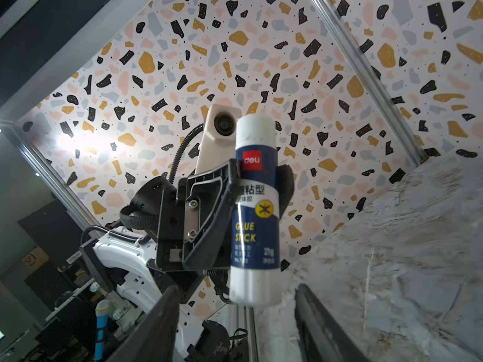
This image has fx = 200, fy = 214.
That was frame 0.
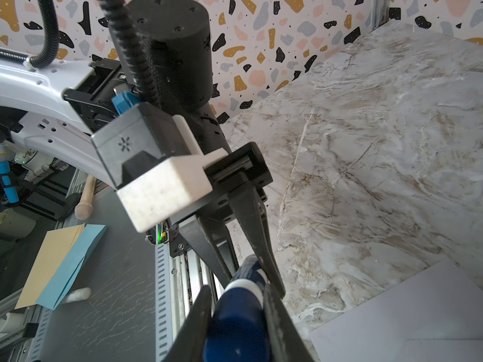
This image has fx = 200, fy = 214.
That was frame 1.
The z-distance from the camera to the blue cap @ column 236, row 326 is 3 inches.
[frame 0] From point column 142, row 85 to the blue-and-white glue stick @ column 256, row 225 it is 30 inches.
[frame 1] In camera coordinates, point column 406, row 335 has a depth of 10 inches.
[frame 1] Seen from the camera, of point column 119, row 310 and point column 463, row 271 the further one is point column 119, row 310.
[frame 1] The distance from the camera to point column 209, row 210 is 6 inches.
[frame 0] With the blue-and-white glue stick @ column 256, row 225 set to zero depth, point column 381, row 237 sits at 17 inches.
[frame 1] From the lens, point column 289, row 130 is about 21 inches away.
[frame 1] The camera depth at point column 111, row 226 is 24 inches.
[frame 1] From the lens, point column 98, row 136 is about 3 inches away.
